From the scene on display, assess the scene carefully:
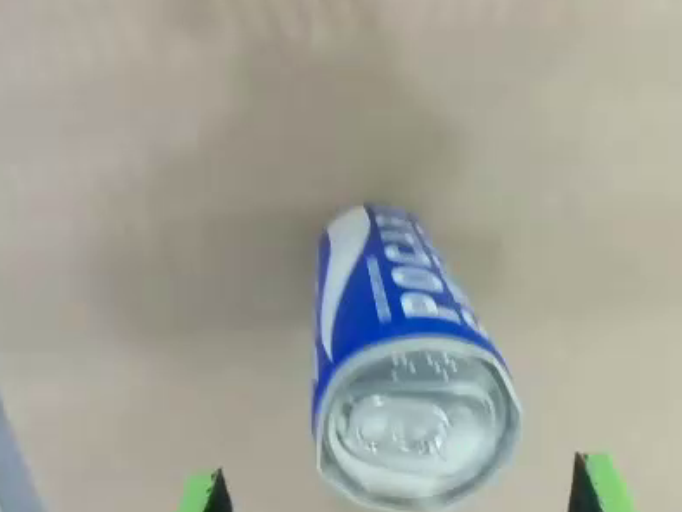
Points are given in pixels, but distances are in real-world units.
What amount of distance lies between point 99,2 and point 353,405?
199mm

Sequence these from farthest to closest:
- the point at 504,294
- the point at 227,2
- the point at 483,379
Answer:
the point at 504,294
the point at 227,2
the point at 483,379

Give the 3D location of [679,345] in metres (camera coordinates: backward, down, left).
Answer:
(-0.290, 0.043, -0.175)

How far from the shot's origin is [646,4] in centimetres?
24.0

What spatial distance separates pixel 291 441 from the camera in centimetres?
29.9

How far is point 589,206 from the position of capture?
26.7 centimetres

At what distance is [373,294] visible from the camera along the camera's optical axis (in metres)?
0.17

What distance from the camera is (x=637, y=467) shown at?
0.31 metres

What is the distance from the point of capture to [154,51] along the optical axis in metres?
0.24

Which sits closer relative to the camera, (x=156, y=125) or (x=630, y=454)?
(x=156, y=125)

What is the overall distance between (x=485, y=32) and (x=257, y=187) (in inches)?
4.55

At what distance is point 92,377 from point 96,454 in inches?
1.82

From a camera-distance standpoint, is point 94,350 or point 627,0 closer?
point 627,0

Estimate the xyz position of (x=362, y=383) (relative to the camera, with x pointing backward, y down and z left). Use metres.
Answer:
(-0.142, 0.029, -0.005)

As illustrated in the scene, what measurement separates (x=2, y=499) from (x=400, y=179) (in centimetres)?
159.7

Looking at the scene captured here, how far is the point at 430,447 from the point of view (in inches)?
5.78

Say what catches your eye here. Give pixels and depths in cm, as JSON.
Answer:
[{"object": "blue-and-white can", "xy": [404, 364], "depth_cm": 14.2}]

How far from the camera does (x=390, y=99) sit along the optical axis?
0.828 ft
